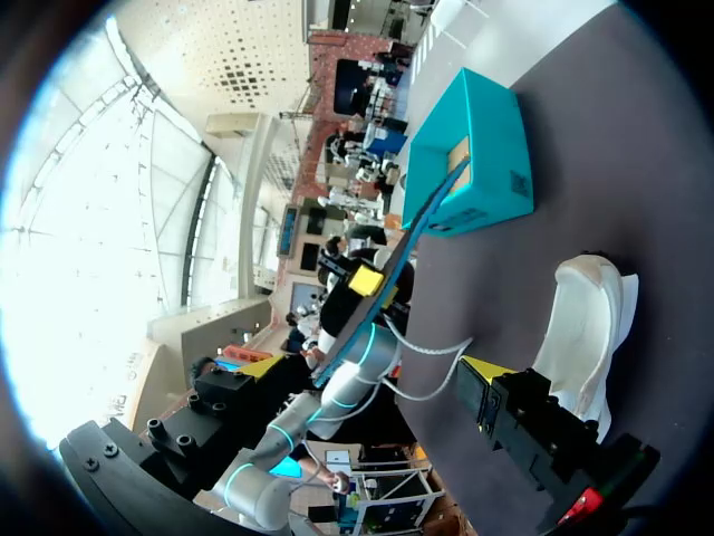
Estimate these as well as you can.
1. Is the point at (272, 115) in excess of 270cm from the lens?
yes
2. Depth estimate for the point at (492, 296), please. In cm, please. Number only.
43.3
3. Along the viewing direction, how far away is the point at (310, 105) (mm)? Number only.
4870
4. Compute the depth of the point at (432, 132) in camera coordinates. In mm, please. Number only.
576
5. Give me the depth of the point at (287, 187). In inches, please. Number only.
260.5
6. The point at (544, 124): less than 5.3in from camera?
no
